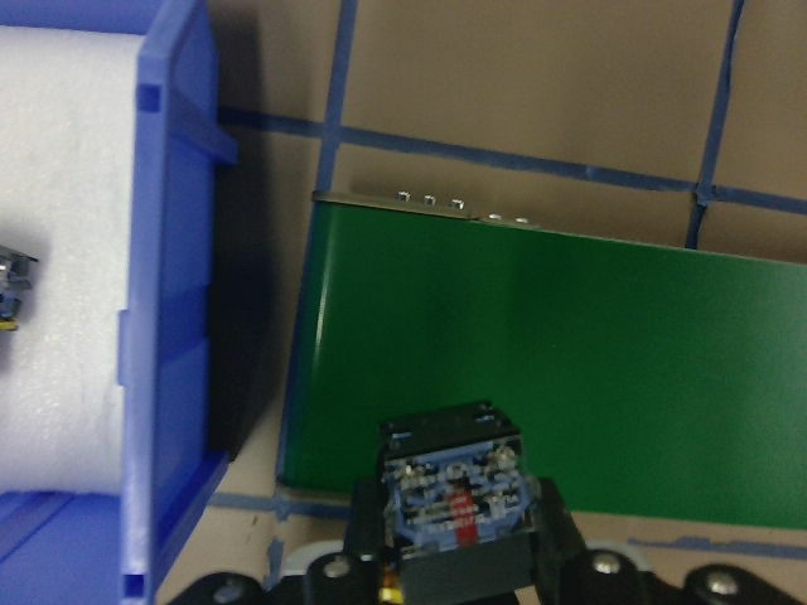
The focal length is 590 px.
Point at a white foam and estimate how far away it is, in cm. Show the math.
Pixel: (66, 81)
Edge pixels: (71, 32), (71, 490)
Size in the image = 490 - 32 = 458 px
True size ≈ 25.6 cm
Distance = focal length * true size / size in the image = 590 * 25.6 / 458 = 33.0 cm
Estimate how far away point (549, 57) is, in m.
0.364
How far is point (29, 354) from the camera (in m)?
0.324
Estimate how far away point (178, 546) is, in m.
0.276
